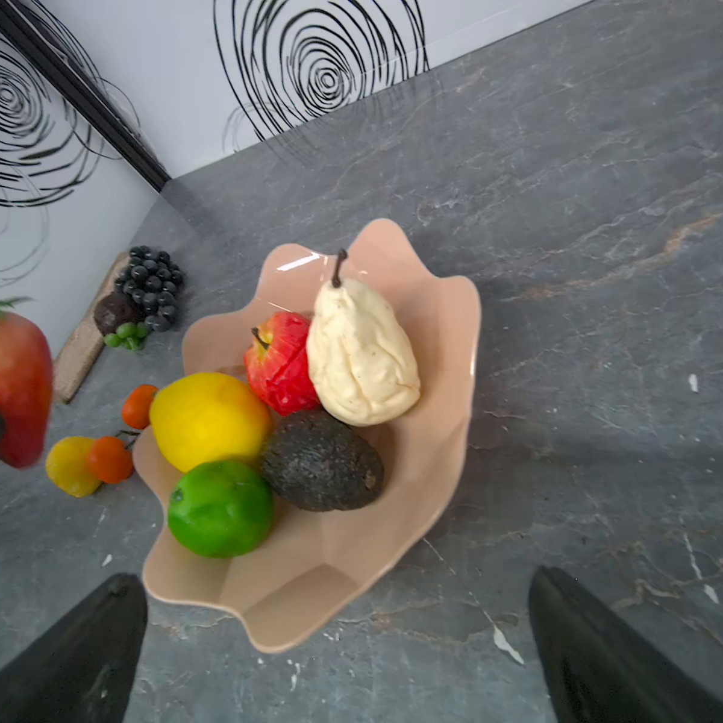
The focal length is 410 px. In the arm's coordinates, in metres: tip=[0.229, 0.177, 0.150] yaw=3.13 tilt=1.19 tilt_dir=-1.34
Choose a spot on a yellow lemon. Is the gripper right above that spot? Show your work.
Yellow lemon: pixel (210, 417)
Spot straight below the gripper: (487, 639)
Gap right in the image ≈ -0.128 m
Gap up in the image ≈ 0.114 m
Image right, in the arm's axes = (cos(yaw), sin(yaw)) = (cos(3.13), sin(3.13)) = (-1.000, 0.012)
Image up, in the arm's axes = (-sin(yaw), cos(yaw)) = (-0.012, -1.000)
Move = gap right · image right + gap up · image up = -0.128 · (-1.000, 0.012) + 0.114 · (-0.012, -1.000) = (0.127, -0.116) m
Target = tip + move = (0.229, 0.177) + (0.127, -0.116) = (0.356, 0.061) m
Length of the move = √(0.127² + (-0.116)²) = 0.172 m
Lined up (within 0.02 m)? 0.172 ≥ 0.02, so no
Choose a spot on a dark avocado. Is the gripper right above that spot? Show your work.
Dark avocado: pixel (322, 468)
Spot straight below the gripper: (487, 639)
Gap right in the image ≈ -0.057 m
Gap up in the image ≈ 0.072 m
Image right, in the arm's axes = (cos(yaw), sin(yaw)) = (cos(3.13), sin(3.13)) = (-1.000, 0.012)
Image up, in the arm's axes = (-sin(yaw), cos(yaw)) = (-0.012, -1.000)
Move = gap right · image right + gap up · image up = -0.057 · (-1.000, 0.012) + 0.072 · (-0.012, -1.000) = (0.056, -0.073) m
Target = tip + move = (0.229, 0.177) + (0.056, -0.073) = (0.285, 0.104) m
Length of the move = √(0.056² + (-0.073)²) = 0.092 m
Lined up (within 0.02 m)? 0.092 ≥ 0.02, so no
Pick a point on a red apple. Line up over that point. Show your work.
Red apple: pixel (274, 357)
Spot straight below the gripper: (487, 639)
Gap right in the image ≈ -0.083 m
Gap up in the image ≈ 0.142 m
Image right, in the arm's axes = (cos(yaw), sin(yaw)) = (cos(3.13), sin(3.13)) = (-1.000, 0.012)
Image up, in the arm's axes = (-sin(yaw), cos(yaw)) = (-0.012, -1.000)
Move = gap right · image right + gap up · image up = -0.083 · (-1.000, 0.012) + 0.142 · (-0.012, -1.000) = (0.081, -0.143) m
Target = tip + move = (0.229, 0.177) + (0.081, -0.143) = (0.310, 0.034) m
Length of the move = √(0.081² + (-0.143)²) = 0.164 m
Lined up already (within 0.02 m)? 0.164 ≥ 0.02, so no
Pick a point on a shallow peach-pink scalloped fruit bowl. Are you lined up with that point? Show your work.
Shallow peach-pink scalloped fruit bowl: pixel (286, 585)
Spot straight below the gripper: (487, 639)
Gap right in the image ≈ -0.091 m
Gap up in the image ≈ 0.025 m
Image right, in the arm's axes = (cos(yaw), sin(yaw)) = (cos(3.13), sin(3.13)) = (-1.000, 0.012)
Image up, in the arm's axes = (-sin(yaw), cos(yaw)) = (-0.012, -1.000)
Move = gap right · image right + gap up · image up = -0.091 · (-1.000, 0.012) + 0.025 · (-0.012, -1.000) = (0.091, -0.026) m
Target = tip + move = (0.229, 0.177) + (0.091, -0.026) = (0.320, 0.151) m
Length of the move = √(0.091² + (-0.026)²) = 0.095 m
Lined up (within 0.02 m)? 0.095 ≥ 0.02, so no
